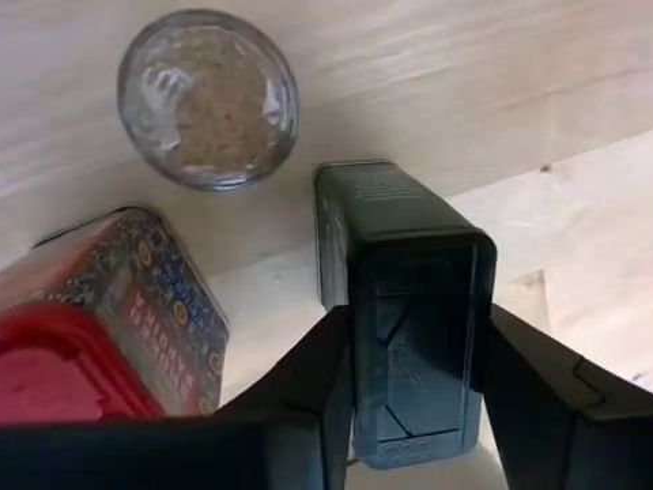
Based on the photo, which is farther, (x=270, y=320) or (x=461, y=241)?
(x=270, y=320)

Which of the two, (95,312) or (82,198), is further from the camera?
(82,198)

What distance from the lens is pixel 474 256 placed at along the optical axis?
85mm

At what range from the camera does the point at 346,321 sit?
9.3 cm

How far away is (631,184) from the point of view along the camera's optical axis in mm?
182

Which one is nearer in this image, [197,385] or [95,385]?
[95,385]

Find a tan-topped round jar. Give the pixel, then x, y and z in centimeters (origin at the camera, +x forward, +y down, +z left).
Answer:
[210, 98], at (9.1, -2.9, 2.3)

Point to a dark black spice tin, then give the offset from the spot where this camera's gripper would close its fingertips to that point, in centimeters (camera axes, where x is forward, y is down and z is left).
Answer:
(410, 306), offset (-2.1, -0.6, 0.4)

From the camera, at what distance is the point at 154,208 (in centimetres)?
15.5

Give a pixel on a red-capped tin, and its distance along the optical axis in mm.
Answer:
(60, 360), 83 mm

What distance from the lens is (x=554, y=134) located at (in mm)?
168

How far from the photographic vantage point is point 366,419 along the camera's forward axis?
9.6 centimetres

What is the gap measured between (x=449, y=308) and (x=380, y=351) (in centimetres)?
1.7

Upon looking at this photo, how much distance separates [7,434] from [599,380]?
0.073 m

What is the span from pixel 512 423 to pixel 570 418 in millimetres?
21

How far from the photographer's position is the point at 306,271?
6.79 inches

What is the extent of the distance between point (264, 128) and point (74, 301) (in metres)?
0.051

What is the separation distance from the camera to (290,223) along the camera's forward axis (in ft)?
0.539

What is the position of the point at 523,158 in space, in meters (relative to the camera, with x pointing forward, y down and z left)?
(0.169, -0.034, -0.078)

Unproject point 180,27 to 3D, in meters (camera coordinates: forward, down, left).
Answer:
(0.090, -0.043, 0.029)
